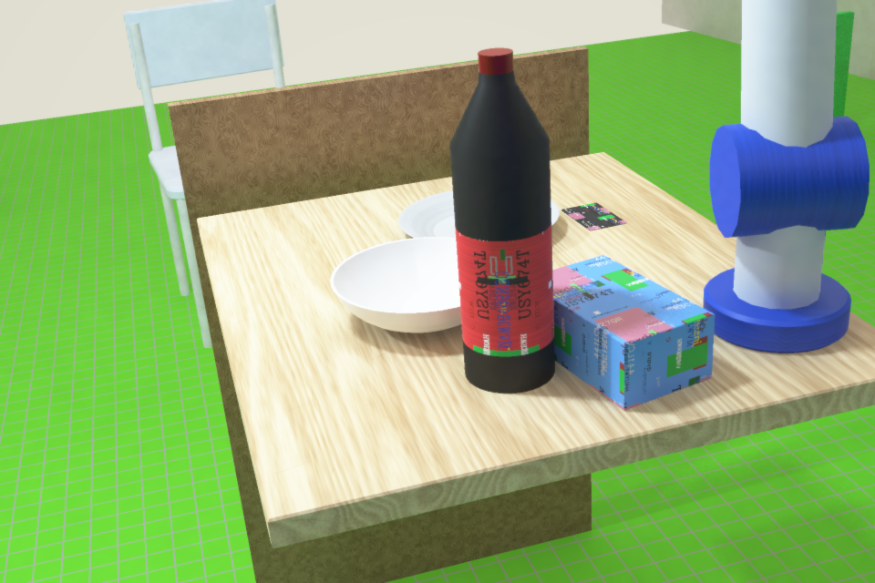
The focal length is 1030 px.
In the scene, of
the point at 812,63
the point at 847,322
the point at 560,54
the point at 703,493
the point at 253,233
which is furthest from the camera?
the point at 703,493

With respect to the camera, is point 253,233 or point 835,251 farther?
point 835,251

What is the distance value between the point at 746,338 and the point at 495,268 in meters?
0.274

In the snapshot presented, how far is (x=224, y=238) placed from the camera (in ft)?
4.521

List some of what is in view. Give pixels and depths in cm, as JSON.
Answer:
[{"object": "bottle", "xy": [503, 233], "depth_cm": 89.7}, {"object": "bowl", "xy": [403, 285], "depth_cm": 118.0}]

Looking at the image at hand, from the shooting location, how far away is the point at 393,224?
1380 mm

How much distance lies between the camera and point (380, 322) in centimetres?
105.0

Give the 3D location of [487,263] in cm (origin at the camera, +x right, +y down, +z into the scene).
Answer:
(4.4, -2.5, 91.3)

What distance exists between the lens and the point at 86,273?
3.356 metres

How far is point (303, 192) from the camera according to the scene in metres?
1.571

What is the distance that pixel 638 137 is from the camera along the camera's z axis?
14.002ft

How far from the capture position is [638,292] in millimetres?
987

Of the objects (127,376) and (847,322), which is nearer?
(847,322)

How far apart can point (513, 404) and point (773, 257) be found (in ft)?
0.947

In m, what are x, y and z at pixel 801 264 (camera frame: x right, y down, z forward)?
(0.349, -0.026, 0.988)

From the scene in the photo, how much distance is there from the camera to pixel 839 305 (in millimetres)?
1006

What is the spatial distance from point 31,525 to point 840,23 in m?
3.377

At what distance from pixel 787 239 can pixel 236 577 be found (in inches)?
53.25
